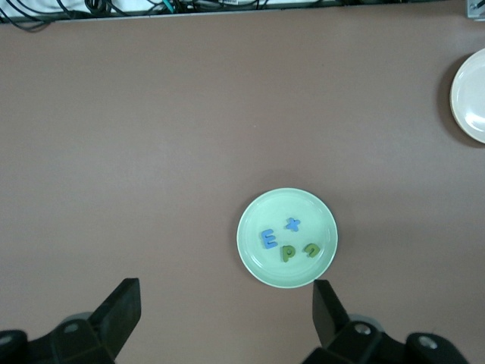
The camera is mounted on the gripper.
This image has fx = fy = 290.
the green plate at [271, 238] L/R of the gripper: right
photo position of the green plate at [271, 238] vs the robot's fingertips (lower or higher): higher
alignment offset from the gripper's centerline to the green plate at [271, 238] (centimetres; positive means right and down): (6, 9)
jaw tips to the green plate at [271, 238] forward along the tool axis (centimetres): 43
